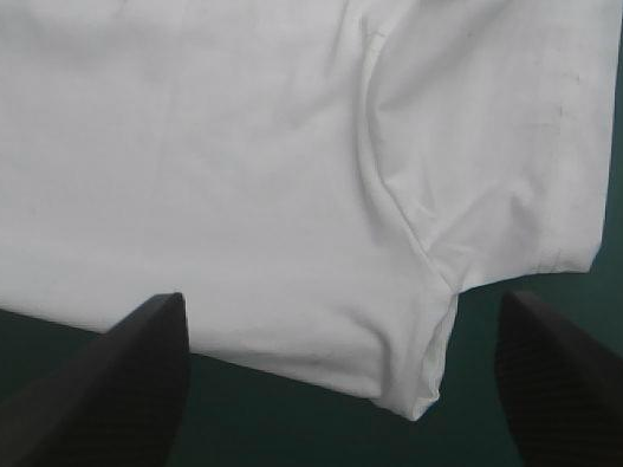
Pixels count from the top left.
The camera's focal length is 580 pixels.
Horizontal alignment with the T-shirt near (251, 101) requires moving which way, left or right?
Left
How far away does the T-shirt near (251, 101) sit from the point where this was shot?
0.288 m
